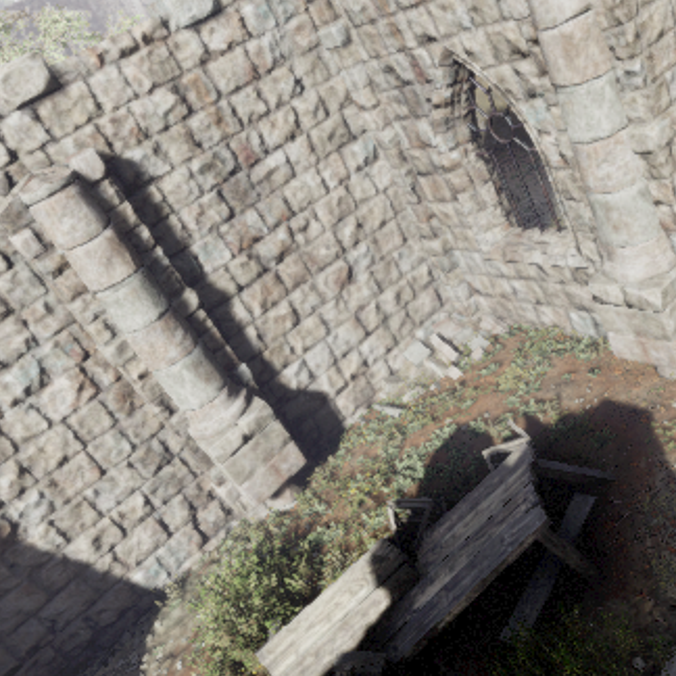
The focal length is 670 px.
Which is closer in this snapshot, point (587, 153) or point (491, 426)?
point (587, 153)

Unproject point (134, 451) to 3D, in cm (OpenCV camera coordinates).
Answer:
(-270, 153, 965)

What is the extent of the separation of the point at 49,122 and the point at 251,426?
14.9 ft

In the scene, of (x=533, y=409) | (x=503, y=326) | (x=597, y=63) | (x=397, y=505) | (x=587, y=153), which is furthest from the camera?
(x=503, y=326)

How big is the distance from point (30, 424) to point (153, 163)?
3.62 metres

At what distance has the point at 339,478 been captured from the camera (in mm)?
10348

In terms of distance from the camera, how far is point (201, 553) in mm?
10474

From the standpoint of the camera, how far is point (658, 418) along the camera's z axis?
7.90m

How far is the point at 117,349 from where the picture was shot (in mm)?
8951

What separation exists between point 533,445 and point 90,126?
6717 millimetres

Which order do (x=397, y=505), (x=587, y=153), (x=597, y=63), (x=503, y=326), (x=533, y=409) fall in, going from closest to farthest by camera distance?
(x=597, y=63) < (x=587, y=153) < (x=397, y=505) < (x=533, y=409) < (x=503, y=326)

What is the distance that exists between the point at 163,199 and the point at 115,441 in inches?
130

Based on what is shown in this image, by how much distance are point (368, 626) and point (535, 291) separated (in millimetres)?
5474

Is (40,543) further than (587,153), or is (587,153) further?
(40,543)

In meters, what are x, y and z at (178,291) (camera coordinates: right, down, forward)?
(-2.04, -0.64, 9.21)

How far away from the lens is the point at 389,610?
7617 millimetres

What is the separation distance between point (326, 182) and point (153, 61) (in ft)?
9.40

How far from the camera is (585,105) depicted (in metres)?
6.49

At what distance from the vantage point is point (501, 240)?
10360 mm

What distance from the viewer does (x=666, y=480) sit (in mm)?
7109

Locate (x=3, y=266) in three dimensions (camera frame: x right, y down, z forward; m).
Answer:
(-3.85, -0.86, 8.44)

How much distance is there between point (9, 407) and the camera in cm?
878

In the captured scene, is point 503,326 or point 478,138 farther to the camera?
point 503,326
